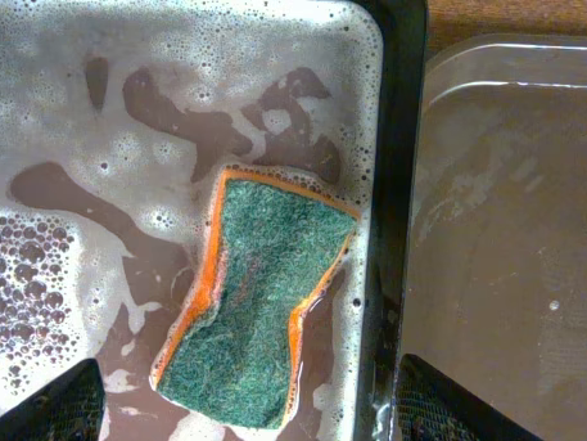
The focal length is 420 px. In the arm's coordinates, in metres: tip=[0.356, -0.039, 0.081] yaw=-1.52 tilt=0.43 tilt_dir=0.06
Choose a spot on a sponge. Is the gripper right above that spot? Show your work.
Sponge: pixel (252, 302)
Going straight down, the gripper lands at: (251, 318)
Offset right in the image ≈ 0.000 m
Offset up in the image ≈ 0.006 m
Image right, in the arm's axes = (cos(yaw), sin(yaw)) = (cos(-1.52), sin(-1.52)) = (0.051, -0.999)
Image up, in the arm's axes = (-sin(yaw), cos(yaw)) = (0.999, 0.051)
Move = offset right × image right + offset up × image up = 0.000 × (0.051, -0.999) + 0.006 × (0.999, 0.051) = (0.006, 0.000) m
New position = tip + move = (0.356, -0.039) + (0.006, 0.000) = (0.362, -0.039) m
Length of the move = √(0.006² + 0.000²) = 0.006 m
Lined up (within 0.02 m)? 0.006 < 0.02, so yes
